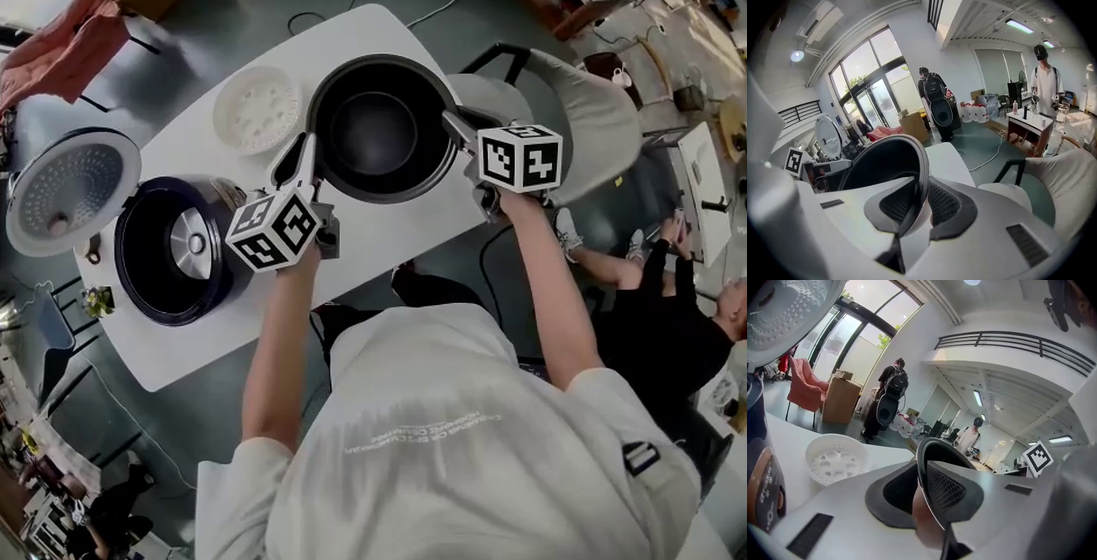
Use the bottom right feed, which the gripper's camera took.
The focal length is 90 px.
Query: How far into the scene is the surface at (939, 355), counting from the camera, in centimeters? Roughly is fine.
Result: ~218 cm.
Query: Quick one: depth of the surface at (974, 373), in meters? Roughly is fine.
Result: ~2.20 m.
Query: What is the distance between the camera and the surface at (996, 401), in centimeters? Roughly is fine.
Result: ~280 cm.
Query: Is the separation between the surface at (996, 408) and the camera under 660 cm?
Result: Yep.
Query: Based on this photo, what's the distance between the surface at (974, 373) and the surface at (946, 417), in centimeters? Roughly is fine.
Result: ~326 cm.
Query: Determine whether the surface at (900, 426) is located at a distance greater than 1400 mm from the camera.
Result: Yep.
